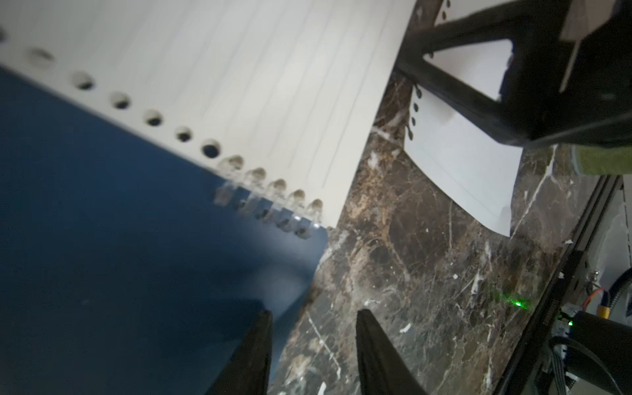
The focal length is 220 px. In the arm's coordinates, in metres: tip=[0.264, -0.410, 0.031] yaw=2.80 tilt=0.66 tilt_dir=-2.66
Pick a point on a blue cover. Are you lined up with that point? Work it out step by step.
Blue cover: at (139, 276)
Where the gripper would land if lowered straight down: (300, 307)
Gap right in the picture ≈ -0.062 m
Gap up in the picture ≈ 0.025 m
Picture right, in the arm's axes = (cos(yaw), sin(yaw)) = (cos(2.80), sin(2.80)) = (-0.942, 0.335)
Picture up, in the arm's axes = (-sin(yaw), cos(yaw)) = (-0.335, -0.942)
Move = gap right × picture right + gap up × picture up = -0.062 × (-0.942, 0.335) + 0.025 × (-0.335, -0.942) = (0.050, -0.044) m
Target = tip + move = (0.264, -0.410) + (0.050, -0.044) = (0.314, -0.454) m
Distance to move = √(0.050² + (-0.044)²) = 0.067 m
Lined up (within 0.02 m)? 0.067 ≥ 0.02, so no
